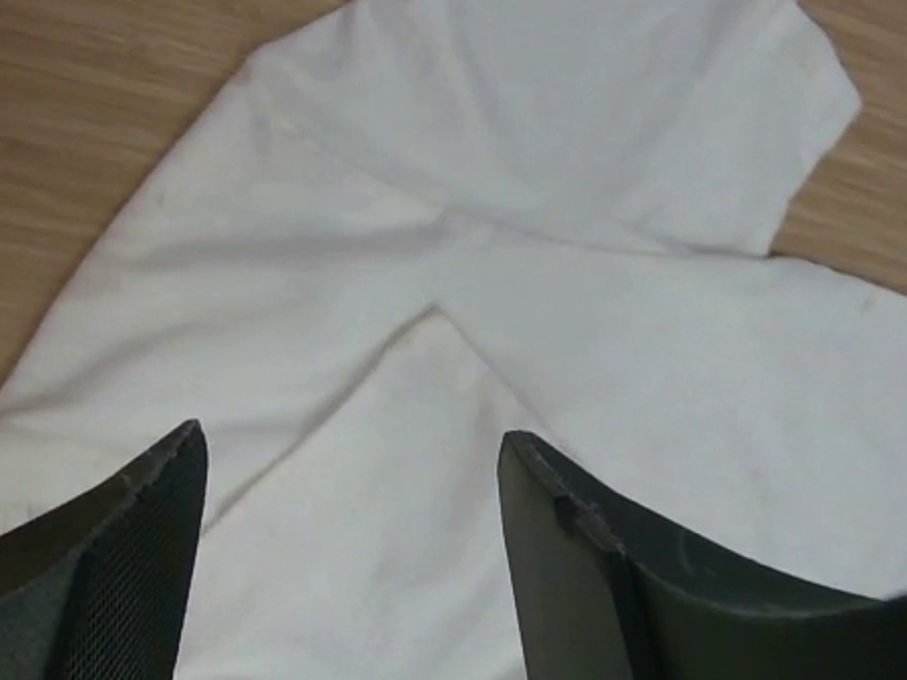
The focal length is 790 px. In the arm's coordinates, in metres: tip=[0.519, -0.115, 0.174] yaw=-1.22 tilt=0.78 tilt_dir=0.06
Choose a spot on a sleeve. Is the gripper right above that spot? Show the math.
Sleeve: at (600, 69)
Spot straight below the gripper: (251, 340)
Error right in the picture ≈ 0.137 m
Error up in the picture ≈ 0.102 m
Picture right, in the arm's axes = (cos(yaw), sin(yaw)) = (cos(-1.22), sin(-1.22)) = (0.344, -0.939)
Picture up, in the arm's axes = (-sin(yaw), cos(yaw)) = (0.939, 0.344)
Move = error right · picture right + error up · picture up = 0.137 · (0.344, -0.939) + 0.102 · (0.939, 0.344) = (0.143, -0.094) m
Target = tip + move = (0.519, -0.115) + (0.143, -0.094) = (0.662, -0.209) m
Length of the move = √(0.143² + (-0.094)²) = 0.171 m
Lined up (within 0.02 m)? 0.171 ≥ 0.02, so no
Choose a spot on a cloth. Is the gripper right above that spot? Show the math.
Cloth: at (479, 208)
Spot straight below the gripper: (251, 340)
Error right in the picture ≈ 0.089 m
Error up in the picture ≈ 0.048 m
Picture right, in the arm's axes = (cos(yaw), sin(yaw)) = (cos(-1.22), sin(-1.22)) = (0.344, -0.939)
Picture up, in the arm's axes = (-sin(yaw), cos(yaw)) = (0.939, 0.344)
Move = error right · picture right + error up · picture up = 0.089 · (0.344, -0.939) + 0.048 · (0.939, 0.344) = (0.076, -0.067) m
Target = tip + move = (0.519, -0.115) + (0.076, -0.067) = (0.595, -0.182) m
Length of the move = √(0.076² + (-0.067)²) = 0.101 m
Lined up (within 0.02 m)? 0.101 ≥ 0.02, so no
